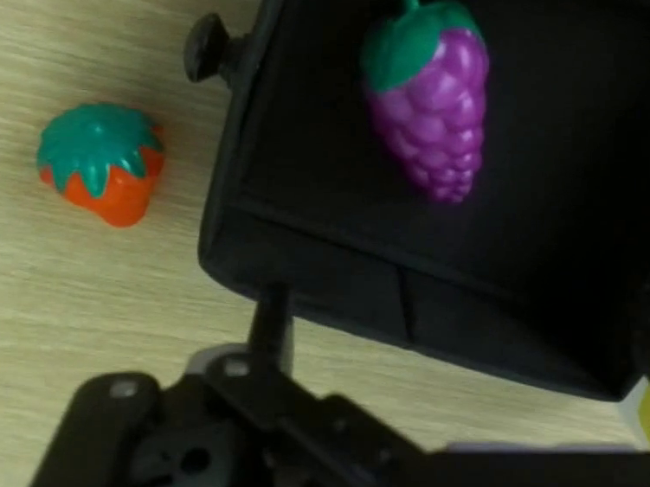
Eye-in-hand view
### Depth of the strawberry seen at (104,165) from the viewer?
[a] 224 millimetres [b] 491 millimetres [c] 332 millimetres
a

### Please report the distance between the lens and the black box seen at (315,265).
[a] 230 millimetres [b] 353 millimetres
a

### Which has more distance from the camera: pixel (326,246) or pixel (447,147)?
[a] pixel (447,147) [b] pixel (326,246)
b

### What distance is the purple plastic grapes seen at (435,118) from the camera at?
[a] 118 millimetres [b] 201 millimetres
b

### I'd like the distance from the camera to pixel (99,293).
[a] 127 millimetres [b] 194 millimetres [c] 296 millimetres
c

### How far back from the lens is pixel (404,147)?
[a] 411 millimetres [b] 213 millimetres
b

